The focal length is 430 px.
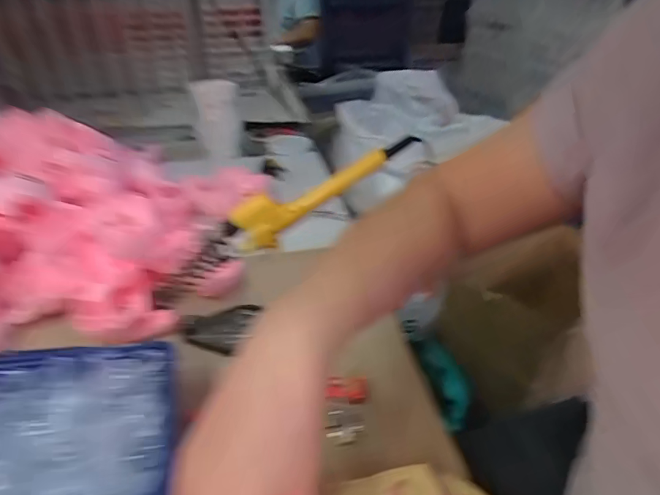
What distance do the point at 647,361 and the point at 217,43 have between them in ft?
5.088

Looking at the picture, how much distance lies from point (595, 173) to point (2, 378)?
41.7 cm

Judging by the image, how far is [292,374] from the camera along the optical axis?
0.202 metres

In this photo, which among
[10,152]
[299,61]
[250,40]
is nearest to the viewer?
[10,152]

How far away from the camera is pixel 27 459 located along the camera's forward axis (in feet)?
0.868

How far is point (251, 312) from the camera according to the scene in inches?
17.80

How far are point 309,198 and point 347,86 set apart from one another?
6.858 ft

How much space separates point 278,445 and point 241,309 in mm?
271

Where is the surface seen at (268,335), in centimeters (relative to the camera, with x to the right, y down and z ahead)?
(-3.1, 4.4, 21.2)

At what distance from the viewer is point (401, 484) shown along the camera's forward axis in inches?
9.60

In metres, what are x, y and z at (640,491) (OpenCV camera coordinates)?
(0.167, 0.131, 0.229)

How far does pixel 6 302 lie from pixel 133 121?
3.111 feet

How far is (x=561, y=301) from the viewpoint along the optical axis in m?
0.823

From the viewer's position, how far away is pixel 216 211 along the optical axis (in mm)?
681

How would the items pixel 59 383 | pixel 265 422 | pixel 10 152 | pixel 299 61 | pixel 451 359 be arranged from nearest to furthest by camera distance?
1. pixel 265 422
2. pixel 59 383
3. pixel 10 152
4. pixel 451 359
5. pixel 299 61

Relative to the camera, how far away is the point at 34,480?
255 millimetres

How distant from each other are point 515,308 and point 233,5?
1218mm

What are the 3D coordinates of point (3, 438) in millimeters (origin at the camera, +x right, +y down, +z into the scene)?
(-210, 123, 274)

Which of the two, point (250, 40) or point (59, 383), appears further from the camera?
point (250, 40)

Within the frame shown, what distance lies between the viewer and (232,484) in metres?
0.181

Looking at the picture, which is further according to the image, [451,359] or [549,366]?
[451,359]

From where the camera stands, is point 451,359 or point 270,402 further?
point 451,359

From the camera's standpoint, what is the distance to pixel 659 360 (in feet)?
0.686
